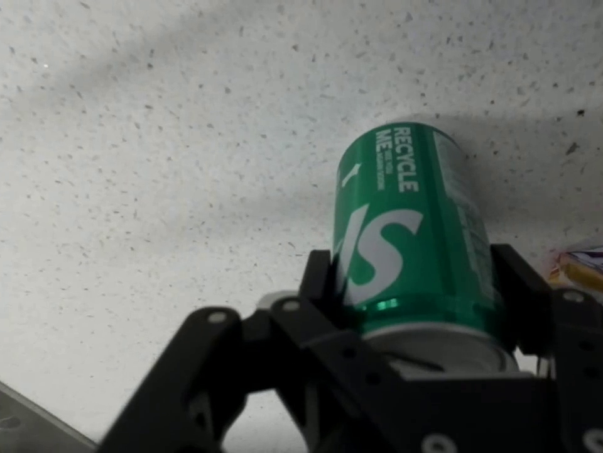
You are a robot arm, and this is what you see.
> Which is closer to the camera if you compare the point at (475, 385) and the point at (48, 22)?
point at (475, 385)
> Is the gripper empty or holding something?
Holding something
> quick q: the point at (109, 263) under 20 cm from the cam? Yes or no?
No.
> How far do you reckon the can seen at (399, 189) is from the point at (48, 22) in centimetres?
15.6
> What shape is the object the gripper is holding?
A cylinder
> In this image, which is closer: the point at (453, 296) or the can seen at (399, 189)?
point at (453, 296)
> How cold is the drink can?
Can't tell from the photo
